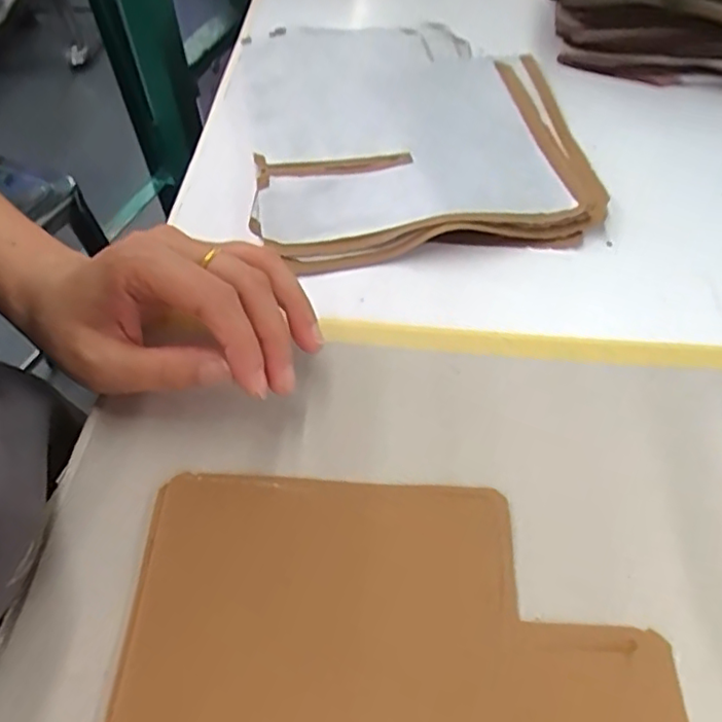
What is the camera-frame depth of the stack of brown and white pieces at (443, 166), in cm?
42.1
